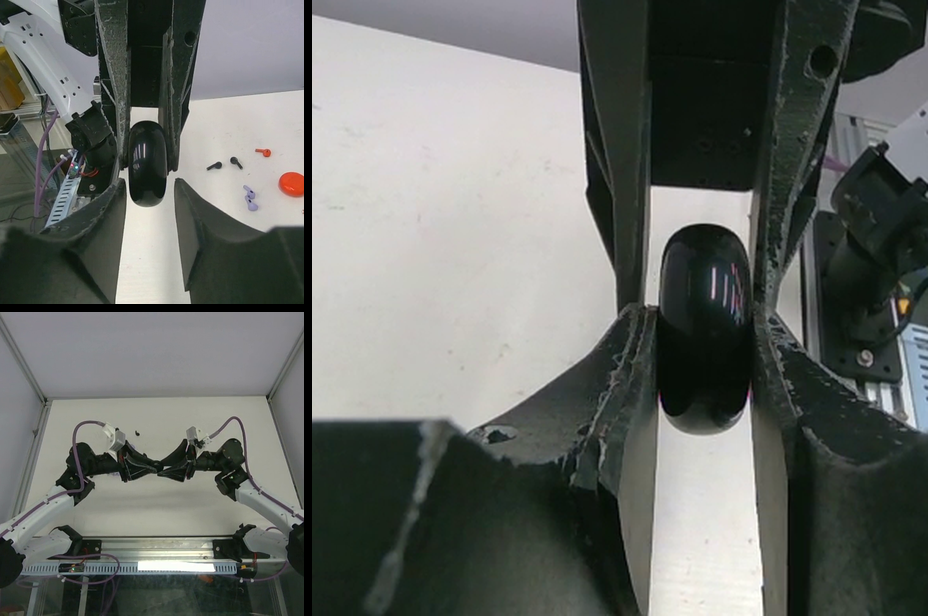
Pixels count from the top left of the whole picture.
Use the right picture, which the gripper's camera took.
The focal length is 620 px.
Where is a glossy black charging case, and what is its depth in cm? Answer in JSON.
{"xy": [706, 348], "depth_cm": 12.5}
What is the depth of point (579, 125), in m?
0.673
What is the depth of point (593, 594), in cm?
7.3
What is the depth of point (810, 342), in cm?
53.4
